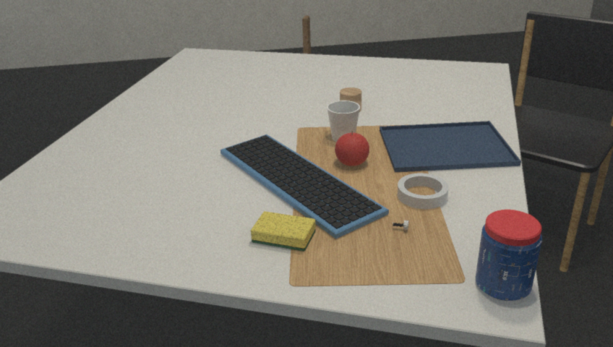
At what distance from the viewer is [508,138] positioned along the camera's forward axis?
4.595 ft

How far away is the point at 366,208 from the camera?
1119 mm

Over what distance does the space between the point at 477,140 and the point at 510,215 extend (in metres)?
0.510

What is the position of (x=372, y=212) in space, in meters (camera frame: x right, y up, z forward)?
(0.126, -0.075, 1.111)

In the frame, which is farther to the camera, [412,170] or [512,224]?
[412,170]

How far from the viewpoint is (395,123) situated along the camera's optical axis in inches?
58.91

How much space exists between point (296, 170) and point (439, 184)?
0.302 meters

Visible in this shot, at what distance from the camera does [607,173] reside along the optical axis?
9.379 feet

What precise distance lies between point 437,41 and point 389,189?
387.9cm

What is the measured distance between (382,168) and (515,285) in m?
0.467

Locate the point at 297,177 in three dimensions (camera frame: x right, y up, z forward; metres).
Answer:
(-0.019, -0.008, 1.232)

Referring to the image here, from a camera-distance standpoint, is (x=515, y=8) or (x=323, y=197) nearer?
(x=323, y=197)

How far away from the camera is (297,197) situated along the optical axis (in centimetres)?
116.6

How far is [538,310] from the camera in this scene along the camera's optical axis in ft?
2.922

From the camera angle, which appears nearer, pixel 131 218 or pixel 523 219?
pixel 523 219

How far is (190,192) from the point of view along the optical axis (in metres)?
1.228

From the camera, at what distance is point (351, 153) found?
126.0cm
